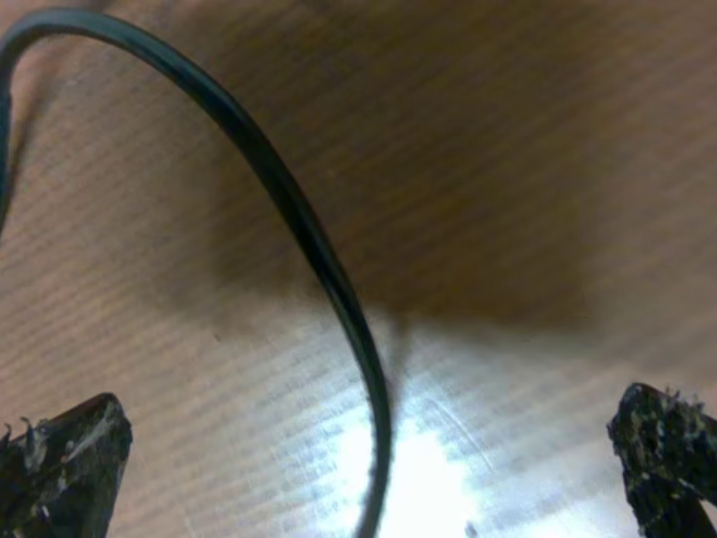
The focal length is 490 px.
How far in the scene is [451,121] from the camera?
0.396 ft

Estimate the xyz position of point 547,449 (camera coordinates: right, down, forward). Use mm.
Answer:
(50, 47, 127)

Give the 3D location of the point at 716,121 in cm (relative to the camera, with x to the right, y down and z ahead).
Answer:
(8.4, -3.5, 11.3)

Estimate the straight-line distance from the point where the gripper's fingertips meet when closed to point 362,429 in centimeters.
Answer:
4.0

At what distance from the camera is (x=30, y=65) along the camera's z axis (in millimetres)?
134

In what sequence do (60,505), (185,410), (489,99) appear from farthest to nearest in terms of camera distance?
(185,410) > (489,99) > (60,505)

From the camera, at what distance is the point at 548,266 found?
0.12m

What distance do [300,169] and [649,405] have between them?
0.09m

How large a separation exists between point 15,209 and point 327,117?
9.5 centimetres

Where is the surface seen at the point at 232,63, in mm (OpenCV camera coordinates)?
(-33, -54, 126)

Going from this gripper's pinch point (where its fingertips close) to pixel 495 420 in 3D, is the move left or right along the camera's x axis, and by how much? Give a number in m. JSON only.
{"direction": "right", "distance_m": 0.036}

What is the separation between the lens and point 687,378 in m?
0.12

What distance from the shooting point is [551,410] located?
126 mm

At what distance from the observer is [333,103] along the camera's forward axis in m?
0.12

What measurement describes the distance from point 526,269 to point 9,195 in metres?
0.15

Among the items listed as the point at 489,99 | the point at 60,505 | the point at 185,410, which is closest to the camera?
the point at 60,505

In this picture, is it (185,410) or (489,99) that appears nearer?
(489,99)

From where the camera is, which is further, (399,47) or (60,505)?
(399,47)

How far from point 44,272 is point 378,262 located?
9.8 cm

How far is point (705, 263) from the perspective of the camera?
0.12 metres

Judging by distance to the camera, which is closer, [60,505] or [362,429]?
[60,505]

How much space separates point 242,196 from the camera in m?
0.13

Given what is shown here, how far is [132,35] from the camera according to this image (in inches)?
5.04

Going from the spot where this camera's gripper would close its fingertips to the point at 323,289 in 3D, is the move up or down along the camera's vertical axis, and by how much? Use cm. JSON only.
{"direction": "up", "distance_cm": 2.9}

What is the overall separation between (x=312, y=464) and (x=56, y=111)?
0.12 metres

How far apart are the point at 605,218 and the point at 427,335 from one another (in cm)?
5.3

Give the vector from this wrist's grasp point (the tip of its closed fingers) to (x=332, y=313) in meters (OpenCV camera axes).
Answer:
(-0.007, -0.023, 0.036)
